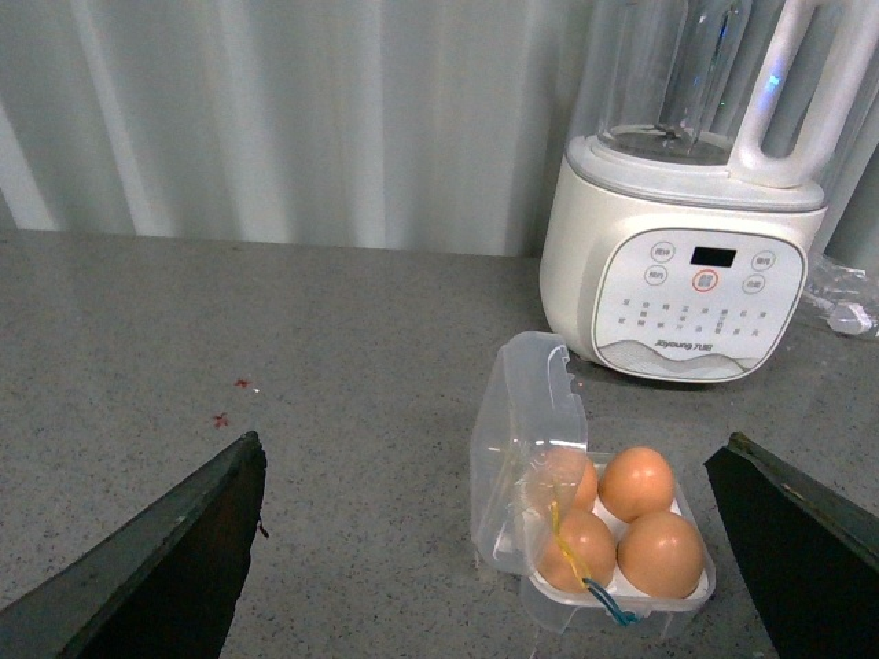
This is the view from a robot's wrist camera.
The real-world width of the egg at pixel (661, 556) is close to 4.1 centimeters.
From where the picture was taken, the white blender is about 39.4 centimeters away.
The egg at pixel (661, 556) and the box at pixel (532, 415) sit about 11.0 centimeters from each other.
